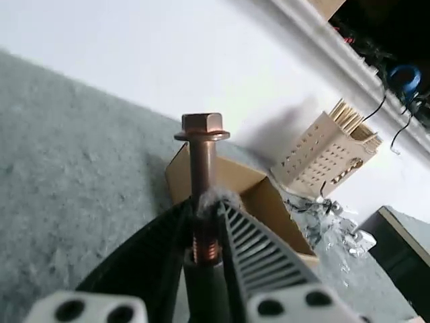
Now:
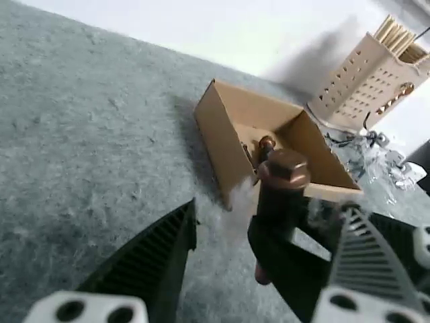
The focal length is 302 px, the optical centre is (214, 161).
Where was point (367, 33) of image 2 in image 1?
[324, 111]
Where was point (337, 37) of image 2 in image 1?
[298, 112]
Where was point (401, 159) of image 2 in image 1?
[353, 227]
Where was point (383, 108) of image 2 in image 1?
[338, 179]
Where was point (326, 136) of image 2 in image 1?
[287, 202]
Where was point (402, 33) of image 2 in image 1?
[352, 115]
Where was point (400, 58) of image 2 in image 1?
[350, 135]
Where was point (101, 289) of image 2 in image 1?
on the gripper
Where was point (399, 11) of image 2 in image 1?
[351, 94]
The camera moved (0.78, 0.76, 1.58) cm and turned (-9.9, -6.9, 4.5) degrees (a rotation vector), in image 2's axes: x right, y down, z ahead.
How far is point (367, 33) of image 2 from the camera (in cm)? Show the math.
In image 1: (324, 111)
Lens distortion: small
Without the rotation = (324, 111) rotated by (9.9, 6.9, -4.5) degrees = (367, 40)
Shift in y = 40 − 33 = 7 px, too small to triangulate
Depth ≈ 50.8 cm
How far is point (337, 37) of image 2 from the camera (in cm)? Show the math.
In image 1: (298, 112)
Lens distortion: small
Without the rotation = (298, 112) rotated by (9.9, 6.9, -4.5) degrees = (337, 44)
Shift in y = 44 − 37 = 7 px, too small to triangulate
Depth ≈ 55.8 cm
